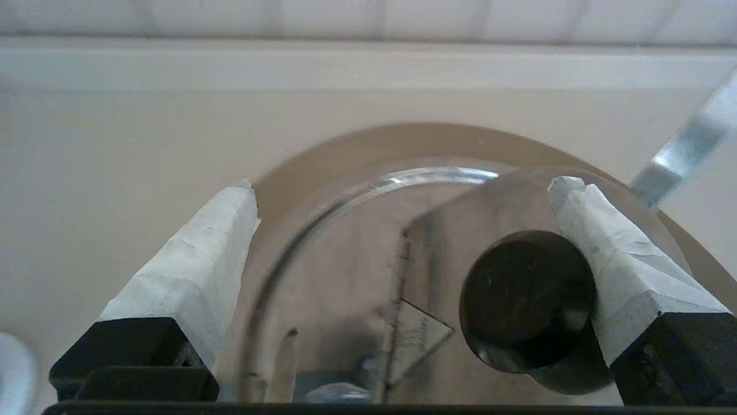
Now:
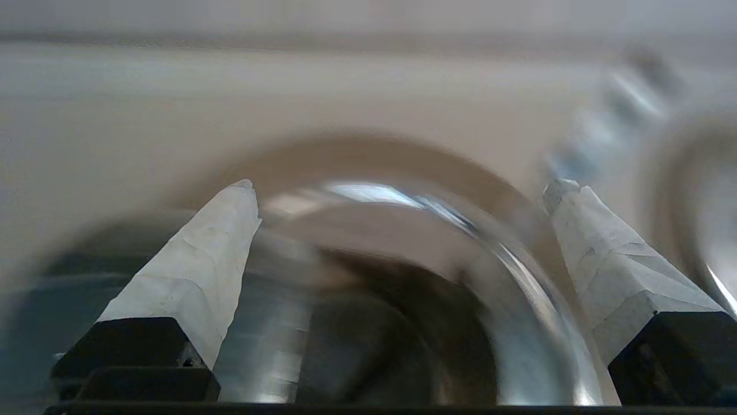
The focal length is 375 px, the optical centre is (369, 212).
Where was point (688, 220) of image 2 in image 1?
out of view
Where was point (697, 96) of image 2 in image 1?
out of view
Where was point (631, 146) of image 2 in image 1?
out of view
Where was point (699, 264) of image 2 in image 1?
out of view
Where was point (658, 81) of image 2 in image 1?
out of view
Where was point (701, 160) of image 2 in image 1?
out of view
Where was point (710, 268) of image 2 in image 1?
out of view
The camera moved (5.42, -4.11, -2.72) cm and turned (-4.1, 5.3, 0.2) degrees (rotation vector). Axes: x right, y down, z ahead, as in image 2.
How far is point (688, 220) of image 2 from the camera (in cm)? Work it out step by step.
Same point in image 1: out of view, so can't triangulate
Estimated depth ≈ 28.3 cm
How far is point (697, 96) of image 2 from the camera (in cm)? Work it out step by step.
Same point in image 1: out of view, so can't triangulate
Estimated depth ≈ 33.7 cm
